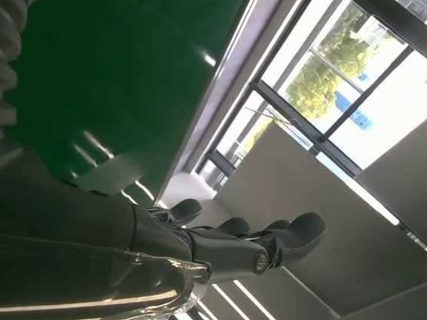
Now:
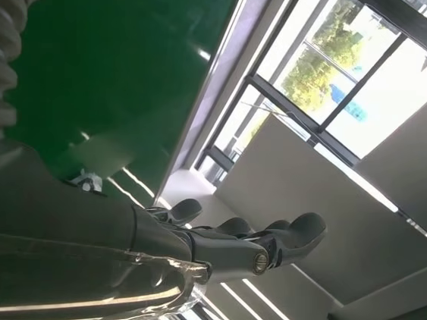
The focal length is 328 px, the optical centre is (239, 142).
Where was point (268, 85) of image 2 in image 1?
[273, 91]
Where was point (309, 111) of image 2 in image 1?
[313, 118]
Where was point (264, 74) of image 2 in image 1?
[268, 81]
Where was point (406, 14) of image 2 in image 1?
[413, 25]
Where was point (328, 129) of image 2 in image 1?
[331, 138]
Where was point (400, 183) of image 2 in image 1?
[402, 195]
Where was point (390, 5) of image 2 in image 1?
[397, 16]
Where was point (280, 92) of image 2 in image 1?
[284, 99]
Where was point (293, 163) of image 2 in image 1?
[294, 170]
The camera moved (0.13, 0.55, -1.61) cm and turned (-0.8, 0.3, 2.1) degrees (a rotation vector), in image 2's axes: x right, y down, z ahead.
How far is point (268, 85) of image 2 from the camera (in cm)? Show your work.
Same point in image 1: (273, 91)
Lens distortion: small
Without the rotation = (273, 91) rotated by (0.8, -0.3, -2.1) degrees = (269, 85)
Shift in x = 269 - 268 = 1 px, too small to triangulate
Depth by eye ≈ 320.6 cm
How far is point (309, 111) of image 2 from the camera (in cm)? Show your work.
Same point in image 1: (313, 118)
Lens distortion: small
Without the rotation = (313, 118) rotated by (0.8, -0.3, -2.1) degrees = (310, 111)
Shift in x = 310 - 309 = 1 px, too small to triangulate
Depth by eye ≈ 310.5 cm
